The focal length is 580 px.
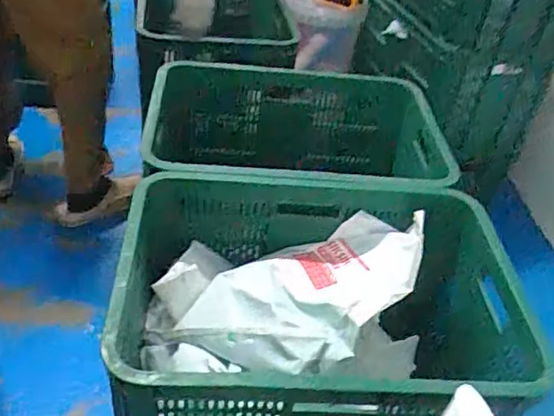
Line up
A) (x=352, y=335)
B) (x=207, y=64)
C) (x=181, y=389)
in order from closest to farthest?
(x=181, y=389) < (x=352, y=335) < (x=207, y=64)

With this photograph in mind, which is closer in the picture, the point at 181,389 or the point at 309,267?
the point at 181,389

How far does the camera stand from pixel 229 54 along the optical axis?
1.34 metres

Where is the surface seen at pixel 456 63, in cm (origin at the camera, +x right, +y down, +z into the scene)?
(43.8, -35.2, 140.9)

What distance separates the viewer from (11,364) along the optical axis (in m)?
1.28

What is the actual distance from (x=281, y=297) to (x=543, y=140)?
3.556ft

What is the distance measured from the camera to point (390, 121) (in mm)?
1260

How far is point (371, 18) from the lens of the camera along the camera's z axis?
5.443 ft

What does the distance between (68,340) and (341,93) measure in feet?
2.73

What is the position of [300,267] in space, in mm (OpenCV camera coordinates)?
(36, 90, 876)

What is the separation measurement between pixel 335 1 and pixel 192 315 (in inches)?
50.58

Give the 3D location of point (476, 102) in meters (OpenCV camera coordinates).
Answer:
(0.516, -0.273, 1.493)

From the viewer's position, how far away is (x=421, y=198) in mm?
919

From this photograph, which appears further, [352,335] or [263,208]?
[263,208]

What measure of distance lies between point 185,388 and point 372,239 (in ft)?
1.46

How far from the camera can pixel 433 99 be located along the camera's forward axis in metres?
1.47

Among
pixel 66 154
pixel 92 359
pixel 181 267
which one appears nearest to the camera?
pixel 181 267

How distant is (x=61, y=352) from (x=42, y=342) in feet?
0.15

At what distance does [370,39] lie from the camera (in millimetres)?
1635

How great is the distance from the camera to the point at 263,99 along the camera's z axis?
127.8cm

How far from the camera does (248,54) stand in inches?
54.74

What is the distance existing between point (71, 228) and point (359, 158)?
0.82 m

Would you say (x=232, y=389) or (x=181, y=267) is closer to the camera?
(x=232, y=389)
